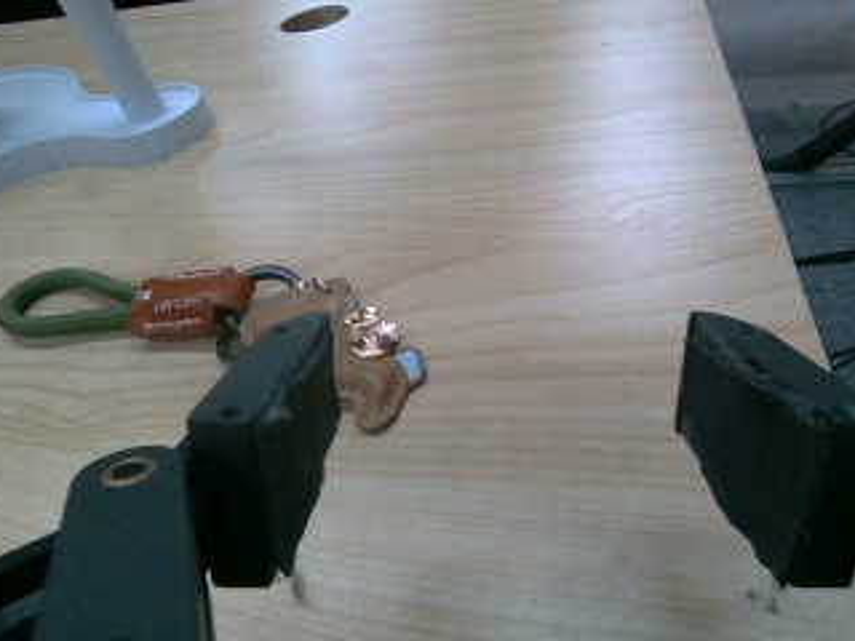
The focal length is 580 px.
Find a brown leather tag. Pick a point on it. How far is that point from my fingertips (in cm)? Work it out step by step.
Where the fingertips would meet: pixel (506, 354), depth: about 11.2 cm
Brown leather tag: pixel (180, 300), depth: about 18.2 cm
Forward = object depth - fingertip depth = 18.2 - 11.2 = 7.0 cm
Right of the fingertips: about -9.7 cm
Down from the fingertips: about -1.3 cm
Total distance = sqrt(forward^2 + right^2 + down^2) = sqrt(7.0^2 + (-9.7)^2 + (-1.3)^2) = 12.0 cm
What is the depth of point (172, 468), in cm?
6.6
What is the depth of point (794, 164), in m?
1.24
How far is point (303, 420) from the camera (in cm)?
8.0
